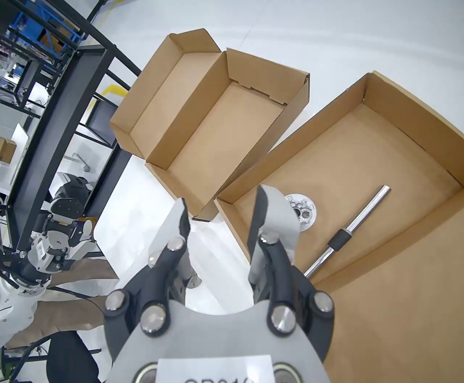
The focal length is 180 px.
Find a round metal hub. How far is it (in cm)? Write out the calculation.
Location: (302, 213)
Opposite edges: (296, 193), (311, 226)
Size in the image = sqrt((311 - 296)^2 + (226 - 193)^2) = 36 px
True size: about 5.4 cm
Depth = focal length * true size / size in the image = 180 * 5.4 / 36 = 27.0 cm
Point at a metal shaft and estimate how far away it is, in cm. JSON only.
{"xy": [348, 232], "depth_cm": 26.2}
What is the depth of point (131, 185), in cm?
53.8
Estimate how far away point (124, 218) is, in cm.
51.7
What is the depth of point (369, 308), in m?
0.195
